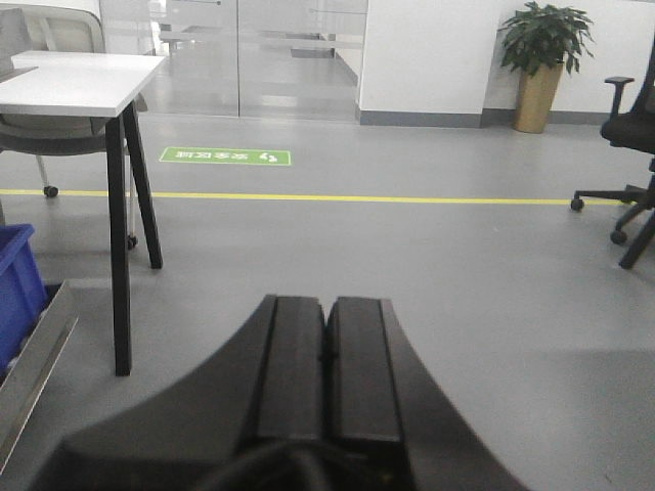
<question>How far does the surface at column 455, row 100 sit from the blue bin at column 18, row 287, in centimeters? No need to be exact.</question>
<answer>347</answer>
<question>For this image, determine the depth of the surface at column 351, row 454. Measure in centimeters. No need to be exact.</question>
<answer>8</answer>
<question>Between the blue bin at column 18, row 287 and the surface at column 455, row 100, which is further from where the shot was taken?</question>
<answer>surface at column 455, row 100</answer>
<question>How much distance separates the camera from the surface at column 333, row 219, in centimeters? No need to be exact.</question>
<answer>233</answer>
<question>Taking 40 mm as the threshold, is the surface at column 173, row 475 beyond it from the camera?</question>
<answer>Yes</answer>
